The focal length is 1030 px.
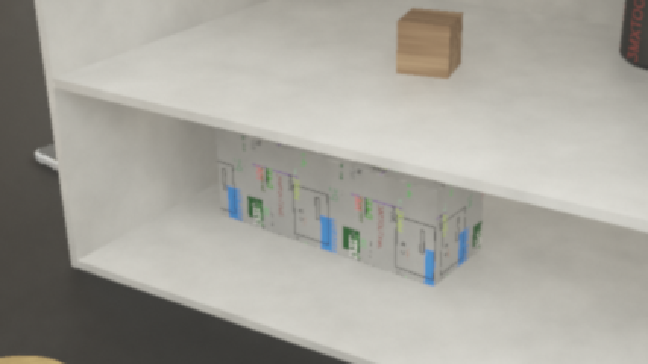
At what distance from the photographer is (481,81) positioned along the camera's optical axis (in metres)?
0.670

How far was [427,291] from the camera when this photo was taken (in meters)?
0.689

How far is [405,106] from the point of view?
2.060 feet

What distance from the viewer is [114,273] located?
0.720 m

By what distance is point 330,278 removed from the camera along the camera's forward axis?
0.708 meters

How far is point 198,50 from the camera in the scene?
734mm

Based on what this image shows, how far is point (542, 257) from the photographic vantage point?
73.1 centimetres

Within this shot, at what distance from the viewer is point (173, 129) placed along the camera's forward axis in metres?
0.795

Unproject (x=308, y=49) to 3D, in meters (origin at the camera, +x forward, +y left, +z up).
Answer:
(0.736, 0.010, 0.094)

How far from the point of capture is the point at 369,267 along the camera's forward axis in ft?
2.365

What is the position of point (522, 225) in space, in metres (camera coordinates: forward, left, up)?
(0.777, -0.151, -0.033)

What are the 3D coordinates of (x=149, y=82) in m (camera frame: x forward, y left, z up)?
(0.673, 0.112, 0.064)
